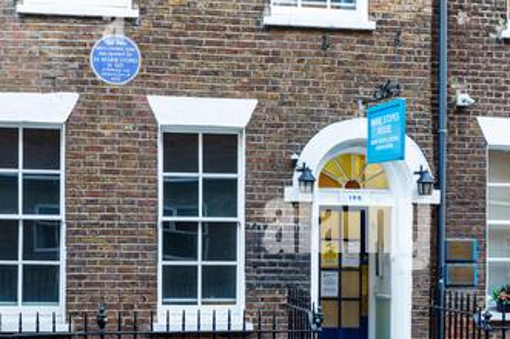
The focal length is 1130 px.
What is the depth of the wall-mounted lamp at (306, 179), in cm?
1235.2
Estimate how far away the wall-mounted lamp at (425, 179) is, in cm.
1266.4
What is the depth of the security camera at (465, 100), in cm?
1307.0
